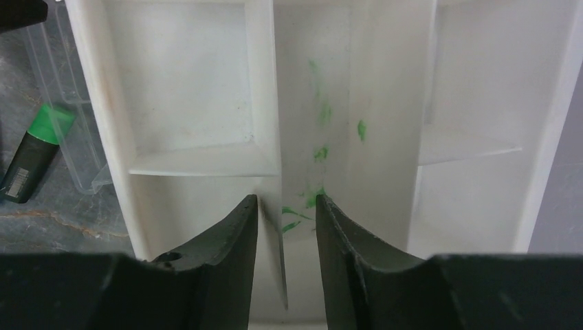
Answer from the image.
how much do we shift the wrist sideways to center the fingers on the green marker seen at <35, 154>

24.2 centimetres to the left

